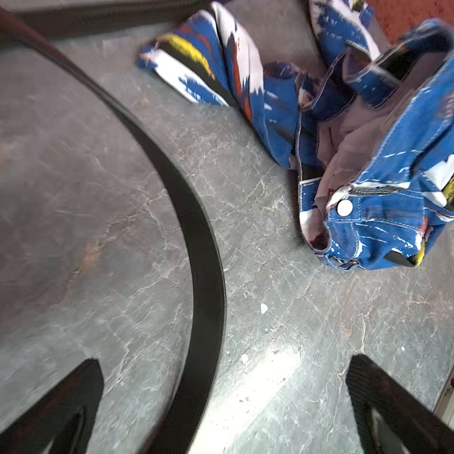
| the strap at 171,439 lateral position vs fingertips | 0.042 m left. |
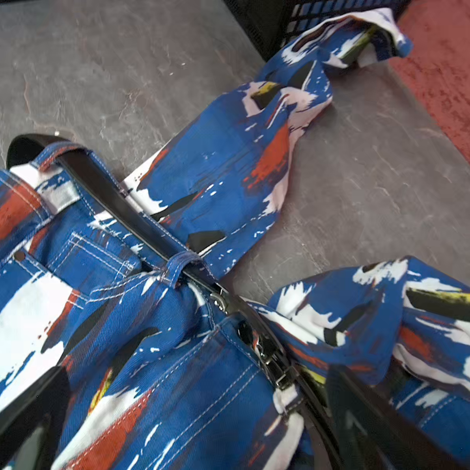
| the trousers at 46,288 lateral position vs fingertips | 0.112 m left. |
